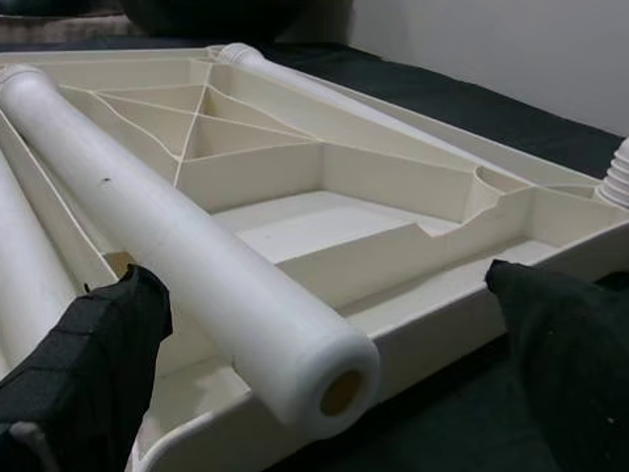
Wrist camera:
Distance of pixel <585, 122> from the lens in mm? 649 mm
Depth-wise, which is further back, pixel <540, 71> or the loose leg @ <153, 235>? pixel <540, 71>
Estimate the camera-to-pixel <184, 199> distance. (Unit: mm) 193 mm
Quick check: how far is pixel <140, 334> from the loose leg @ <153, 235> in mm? 90 mm
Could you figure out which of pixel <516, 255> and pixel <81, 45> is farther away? pixel <81, 45>
